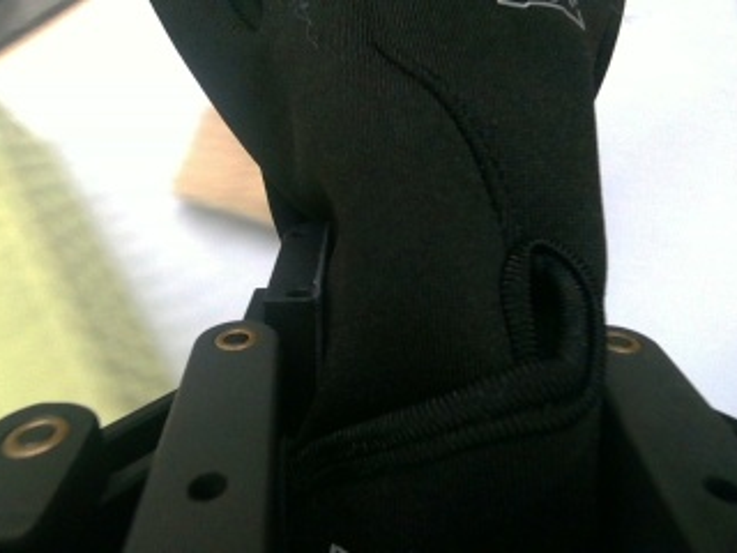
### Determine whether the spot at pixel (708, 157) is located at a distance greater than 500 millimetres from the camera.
no

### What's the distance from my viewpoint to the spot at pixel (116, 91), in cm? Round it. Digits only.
30

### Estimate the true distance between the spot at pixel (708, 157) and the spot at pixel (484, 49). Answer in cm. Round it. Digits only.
22

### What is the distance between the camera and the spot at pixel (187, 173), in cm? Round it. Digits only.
26

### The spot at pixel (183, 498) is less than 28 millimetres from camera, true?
no

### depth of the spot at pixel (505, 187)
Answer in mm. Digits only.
73

